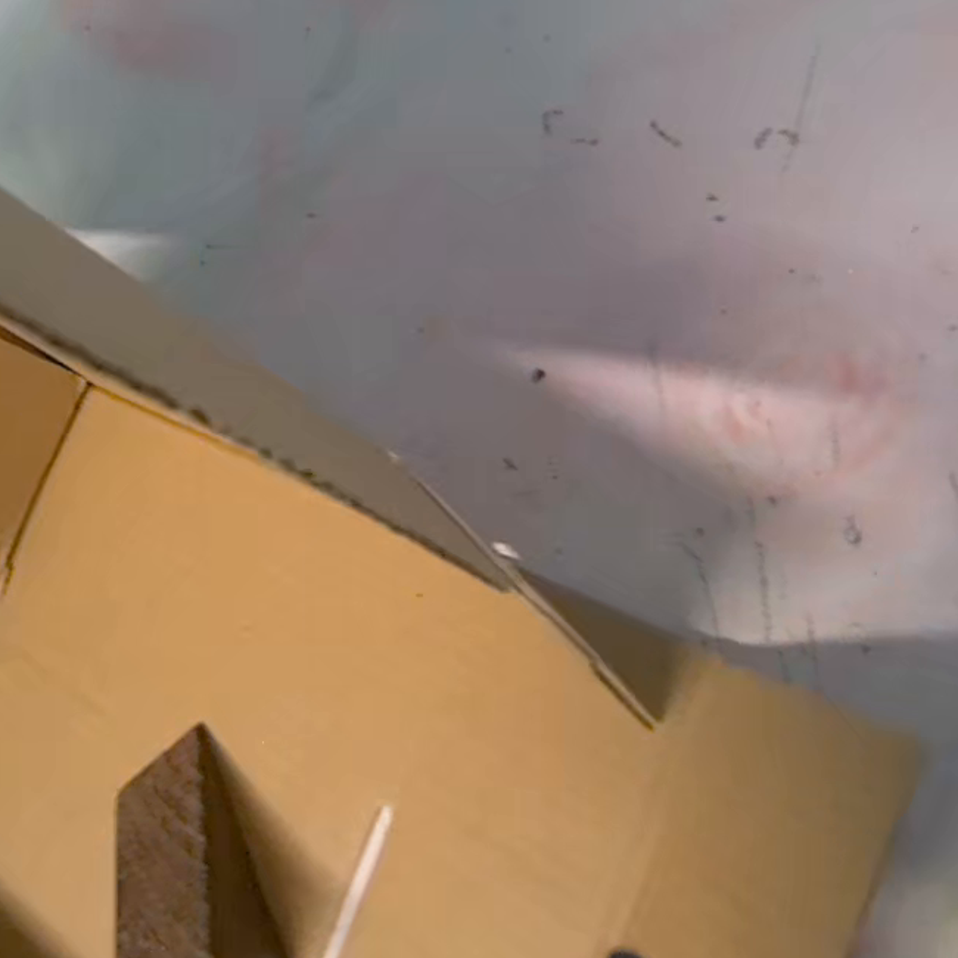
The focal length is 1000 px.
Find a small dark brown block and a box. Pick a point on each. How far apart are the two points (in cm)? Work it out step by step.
Small dark brown block: pixel (198, 929), depth ~ 21.0 cm
Box: pixel (128, 554), depth ~ 27.3 cm
Difference in the image plane ~ 7.4 cm
Depth difference = 27.3 - 21.0 = 6.3 cm
Straight-line distance = sqrt(difference in the image plane**2 + depth difference**2) = sqrt(7.4**2 + 6.3**2) = 9.7 cm
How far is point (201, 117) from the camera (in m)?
0.315
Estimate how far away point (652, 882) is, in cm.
18.6
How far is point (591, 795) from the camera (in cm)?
19.6
